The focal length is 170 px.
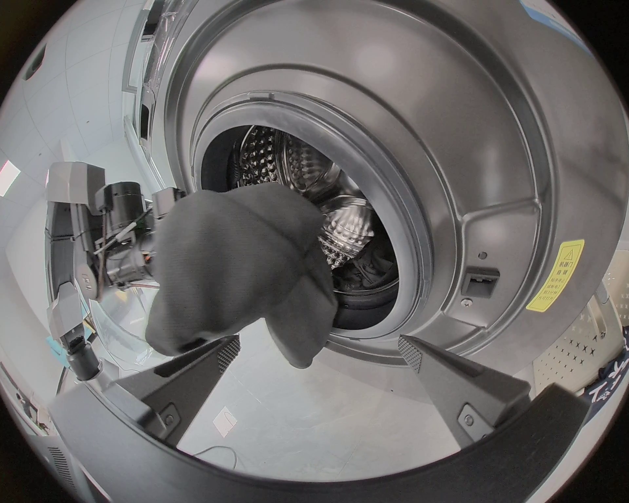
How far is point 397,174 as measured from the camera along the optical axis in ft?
0.233

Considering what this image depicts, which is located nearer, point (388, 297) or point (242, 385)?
point (388, 297)

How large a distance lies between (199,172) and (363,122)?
0.653ft

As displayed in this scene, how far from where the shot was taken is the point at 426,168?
63 mm

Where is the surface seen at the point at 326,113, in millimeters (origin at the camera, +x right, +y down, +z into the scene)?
(6, -69, 70)

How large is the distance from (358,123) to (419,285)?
10.2 cm

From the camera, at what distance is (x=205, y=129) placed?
11.9cm

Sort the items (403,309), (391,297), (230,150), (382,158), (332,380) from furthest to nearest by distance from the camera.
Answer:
(332,380) → (391,297) → (230,150) → (403,309) → (382,158)

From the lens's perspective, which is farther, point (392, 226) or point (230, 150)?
point (230, 150)

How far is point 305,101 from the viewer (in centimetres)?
7.1

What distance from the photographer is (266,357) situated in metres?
0.553

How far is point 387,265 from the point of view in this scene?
292 millimetres

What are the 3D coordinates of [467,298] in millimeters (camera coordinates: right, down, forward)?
(103, 32, 88)

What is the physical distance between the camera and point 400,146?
64 mm

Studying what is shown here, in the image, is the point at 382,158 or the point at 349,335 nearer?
the point at 382,158

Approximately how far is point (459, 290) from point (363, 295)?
0.627 ft

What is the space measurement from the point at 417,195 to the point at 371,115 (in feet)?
0.144

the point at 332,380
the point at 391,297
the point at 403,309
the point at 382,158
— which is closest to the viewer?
the point at 382,158

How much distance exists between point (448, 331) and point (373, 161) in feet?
0.506

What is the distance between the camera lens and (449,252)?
0.081 meters

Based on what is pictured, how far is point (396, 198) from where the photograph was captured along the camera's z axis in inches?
3.07

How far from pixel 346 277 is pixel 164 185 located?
16.91 inches

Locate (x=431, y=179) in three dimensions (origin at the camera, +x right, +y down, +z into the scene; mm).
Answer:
(53, -32, 64)
